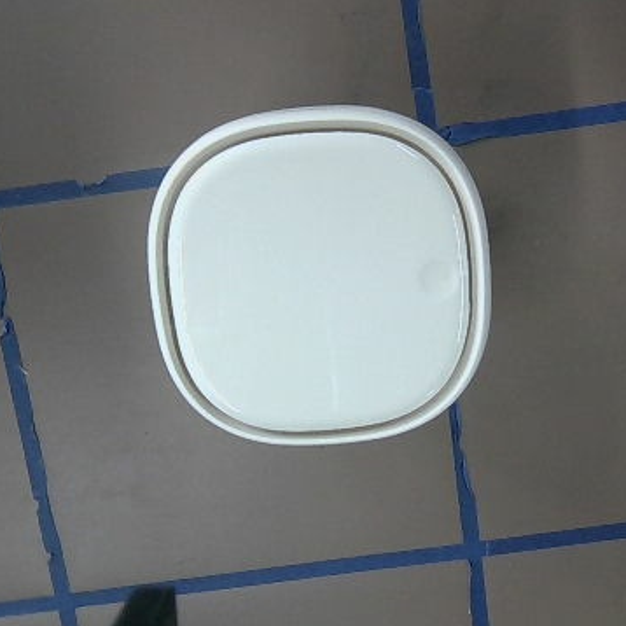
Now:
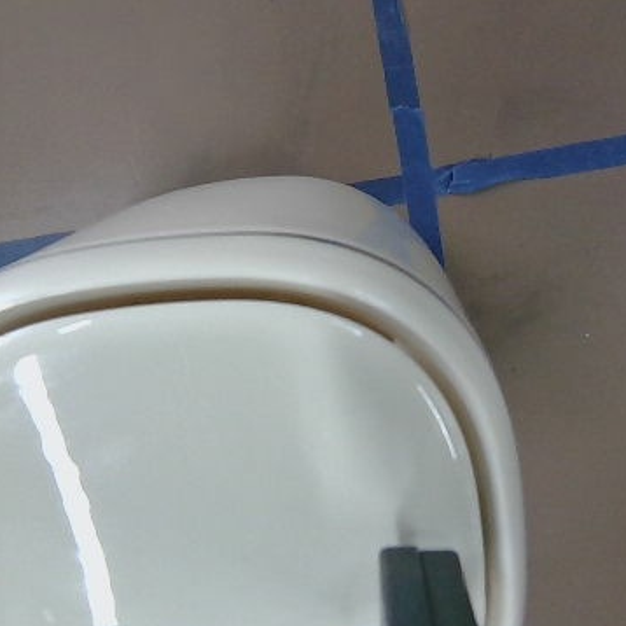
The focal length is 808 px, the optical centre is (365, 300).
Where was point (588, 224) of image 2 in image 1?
[536, 167]
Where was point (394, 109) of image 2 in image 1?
[415, 89]
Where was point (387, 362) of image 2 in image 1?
[419, 166]
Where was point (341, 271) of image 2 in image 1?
[398, 121]
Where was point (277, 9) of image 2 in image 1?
[344, 25]
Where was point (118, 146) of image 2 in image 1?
[239, 107]
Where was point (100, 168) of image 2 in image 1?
[226, 121]
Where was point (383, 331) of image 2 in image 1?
[418, 150]
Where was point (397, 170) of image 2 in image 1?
hidden
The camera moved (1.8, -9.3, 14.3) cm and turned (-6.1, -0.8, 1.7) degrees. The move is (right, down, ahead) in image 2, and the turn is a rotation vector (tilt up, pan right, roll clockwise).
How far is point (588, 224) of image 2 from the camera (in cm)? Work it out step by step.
In image 1: (536, 167)
Lens distortion: small
With the camera's turn undone = (536, 167) rotated by (6.1, 0.8, -1.7) degrees = (547, 71)
Parallax in y = 71 − 224 = -153 px
Pixels from centre = 71 − 300 = -229 px
Depth = (focal length × move down − pixels from centre × move ahead) / parallax = (808 × (-9.3) − (-229) × 14.3) / (-153) = (-7514.4 − (-3274.7)) / (-153) = -4239.7 / (-153) = 27.7 cm
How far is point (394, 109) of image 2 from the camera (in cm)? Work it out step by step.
In image 1: (415, 89)
Lens distortion: small
With the camera's turn undone = (415, 89) rotated by (6.1, 0.8, -1.7) degrees = (420, -8)
Parallax in y = -8 − 109 = -117 px
Pixels from centre = -8 − 300 = -308 px
Depth = (focal length × move down − pixels from centre × move ahead) / parallax = (808 × (-9.3) − (-308) × 14.3) / (-117) = (-7514.4 − (-4404.4)) / (-117) = -3110 / (-117) = 26.6 cm
